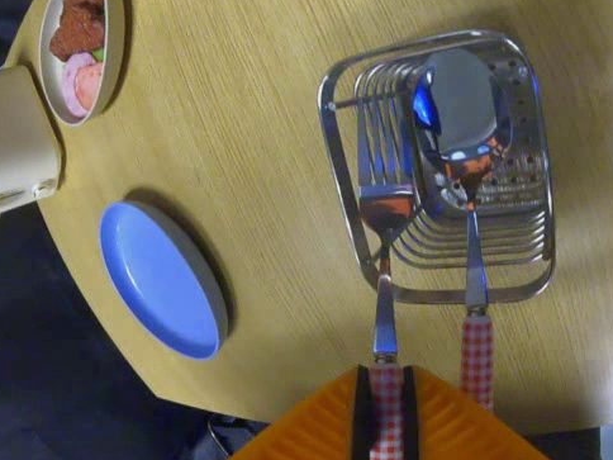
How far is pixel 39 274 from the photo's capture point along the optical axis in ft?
3.032

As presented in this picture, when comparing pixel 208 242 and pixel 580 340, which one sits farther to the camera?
pixel 208 242

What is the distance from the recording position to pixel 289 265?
348mm

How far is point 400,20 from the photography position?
20.7cm

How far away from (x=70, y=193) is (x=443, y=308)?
21.63 inches

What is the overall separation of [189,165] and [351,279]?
18.6 cm

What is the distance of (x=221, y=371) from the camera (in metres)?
0.518

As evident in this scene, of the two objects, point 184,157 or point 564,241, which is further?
point 184,157

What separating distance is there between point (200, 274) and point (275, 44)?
0.233m

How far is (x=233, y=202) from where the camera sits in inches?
13.88

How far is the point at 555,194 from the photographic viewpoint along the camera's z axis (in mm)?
205

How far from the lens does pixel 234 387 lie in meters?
0.520

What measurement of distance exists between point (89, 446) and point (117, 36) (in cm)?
104.6

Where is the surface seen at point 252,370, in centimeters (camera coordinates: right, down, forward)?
(-7.0, 19.1, 46.9)

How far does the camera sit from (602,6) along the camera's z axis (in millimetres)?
142

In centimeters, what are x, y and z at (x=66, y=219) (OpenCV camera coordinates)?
(-40.0, -1.1, 60.4)

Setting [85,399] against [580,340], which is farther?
[85,399]

